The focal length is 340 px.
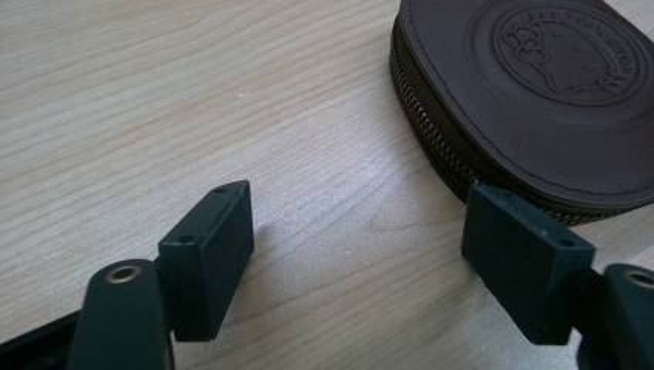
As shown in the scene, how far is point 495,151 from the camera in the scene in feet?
0.316

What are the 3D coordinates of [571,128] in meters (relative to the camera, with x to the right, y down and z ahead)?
(0.073, -0.017, 0.100)

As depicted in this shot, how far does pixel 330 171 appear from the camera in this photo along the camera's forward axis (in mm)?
123

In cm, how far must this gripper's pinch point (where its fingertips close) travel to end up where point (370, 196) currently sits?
0.8

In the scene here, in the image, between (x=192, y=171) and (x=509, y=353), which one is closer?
(x=509, y=353)

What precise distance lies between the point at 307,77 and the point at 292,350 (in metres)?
0.105

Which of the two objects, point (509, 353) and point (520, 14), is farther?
point (520, 14)

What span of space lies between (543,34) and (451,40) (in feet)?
0.108

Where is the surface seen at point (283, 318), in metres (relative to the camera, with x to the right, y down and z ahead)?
(-0.013, 0.040, 0.100)

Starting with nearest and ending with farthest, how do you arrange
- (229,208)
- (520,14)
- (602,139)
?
1. (229,208)
2. (602,139)
3. (520,14)

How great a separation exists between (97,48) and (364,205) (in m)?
0.138

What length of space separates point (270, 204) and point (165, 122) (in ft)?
0.183

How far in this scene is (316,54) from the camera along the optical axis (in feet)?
0.492

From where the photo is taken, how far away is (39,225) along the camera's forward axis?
0.363ft

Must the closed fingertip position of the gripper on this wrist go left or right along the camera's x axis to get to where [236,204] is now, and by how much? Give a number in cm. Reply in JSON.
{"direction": "left", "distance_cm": 3.2}

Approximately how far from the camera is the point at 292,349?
9.6cm

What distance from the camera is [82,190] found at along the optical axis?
11.7 centimetres

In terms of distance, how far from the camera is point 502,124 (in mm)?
100

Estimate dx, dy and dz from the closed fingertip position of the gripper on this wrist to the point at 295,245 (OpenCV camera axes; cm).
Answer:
(-2.0, 1.2, -0.4)

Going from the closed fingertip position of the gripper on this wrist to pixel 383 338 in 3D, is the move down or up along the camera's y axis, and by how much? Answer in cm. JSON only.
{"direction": "down", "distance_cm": 3.7}

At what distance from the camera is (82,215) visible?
0.113 metres

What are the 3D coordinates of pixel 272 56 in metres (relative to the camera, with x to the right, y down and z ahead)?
(-0.025, -0.058, 0.149)

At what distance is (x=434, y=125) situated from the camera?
0.365ft

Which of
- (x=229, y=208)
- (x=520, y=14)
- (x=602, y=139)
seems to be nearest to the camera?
(x=229, y=208)

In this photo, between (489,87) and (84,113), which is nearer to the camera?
(489,87)

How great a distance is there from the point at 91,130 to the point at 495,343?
0.159 metres

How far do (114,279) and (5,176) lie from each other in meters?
0.096
